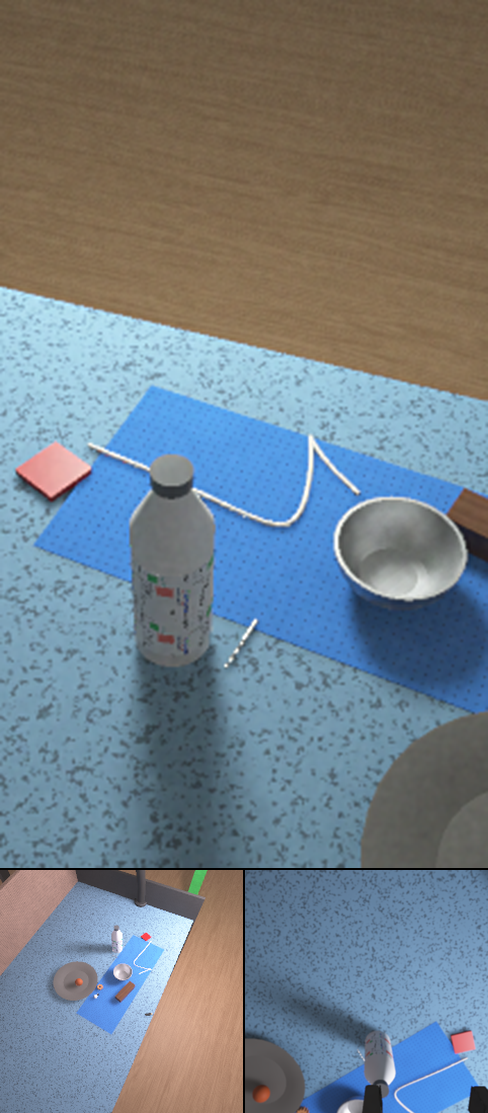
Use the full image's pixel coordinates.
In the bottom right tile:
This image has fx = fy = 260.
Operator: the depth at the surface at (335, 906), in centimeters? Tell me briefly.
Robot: Maybe 57.4 centimetres.
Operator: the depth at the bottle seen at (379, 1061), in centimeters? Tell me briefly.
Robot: Maybe 51.4 centimetres.
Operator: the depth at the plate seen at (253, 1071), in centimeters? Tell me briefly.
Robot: Maybe 67.8 centimetres.
